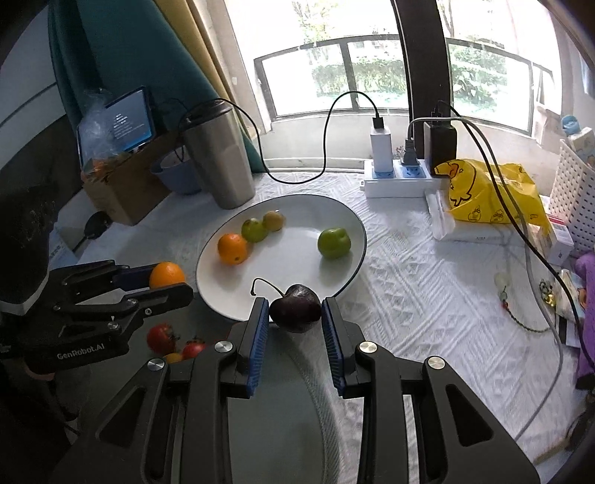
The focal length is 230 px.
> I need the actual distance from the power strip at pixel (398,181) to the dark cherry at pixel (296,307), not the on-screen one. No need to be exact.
23 centimeters.
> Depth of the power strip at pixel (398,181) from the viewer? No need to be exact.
26 centimeters.
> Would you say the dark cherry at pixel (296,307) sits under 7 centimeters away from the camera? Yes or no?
No.
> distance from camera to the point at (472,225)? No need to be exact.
18 centimeters.
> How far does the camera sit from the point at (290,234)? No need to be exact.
27 centimeters.
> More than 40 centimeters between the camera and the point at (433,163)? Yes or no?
No.
